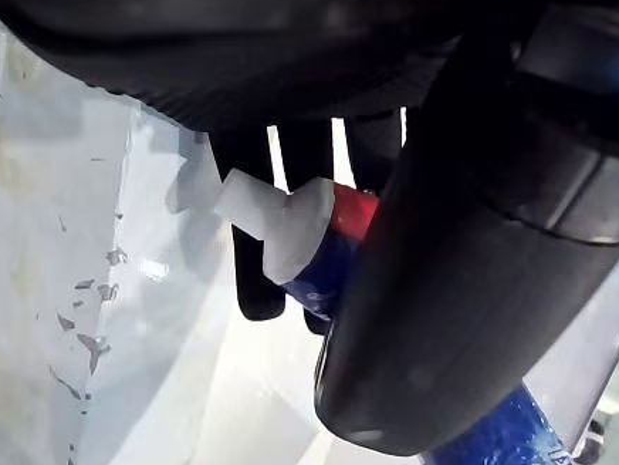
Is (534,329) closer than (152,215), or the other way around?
(534,329)

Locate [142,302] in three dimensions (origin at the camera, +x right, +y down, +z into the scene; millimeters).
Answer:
(-56, 24, 152)

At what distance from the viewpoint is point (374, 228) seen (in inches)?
2.43

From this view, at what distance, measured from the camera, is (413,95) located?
8.1 centimetres

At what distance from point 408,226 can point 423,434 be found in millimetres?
40

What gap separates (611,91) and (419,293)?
1.23 inches

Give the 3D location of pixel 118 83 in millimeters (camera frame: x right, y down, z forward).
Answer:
(-27, -21, 64)

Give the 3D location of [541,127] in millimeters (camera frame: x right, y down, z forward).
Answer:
(23, -10, 41)

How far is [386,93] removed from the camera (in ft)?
0.26

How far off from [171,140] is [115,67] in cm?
7.3

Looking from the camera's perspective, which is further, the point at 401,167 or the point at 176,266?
the point at 176,266

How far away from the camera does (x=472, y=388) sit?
6.2 centimetres

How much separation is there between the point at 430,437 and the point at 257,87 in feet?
0.21

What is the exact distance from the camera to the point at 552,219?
0.04 metres

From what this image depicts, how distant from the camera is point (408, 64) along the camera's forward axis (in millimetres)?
63

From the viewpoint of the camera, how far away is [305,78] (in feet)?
0.22

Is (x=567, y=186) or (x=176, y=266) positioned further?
(x=176, y=266)

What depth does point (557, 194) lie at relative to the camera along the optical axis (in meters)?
0.04

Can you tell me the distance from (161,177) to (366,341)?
9.4cm

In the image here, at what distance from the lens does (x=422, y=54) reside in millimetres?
60
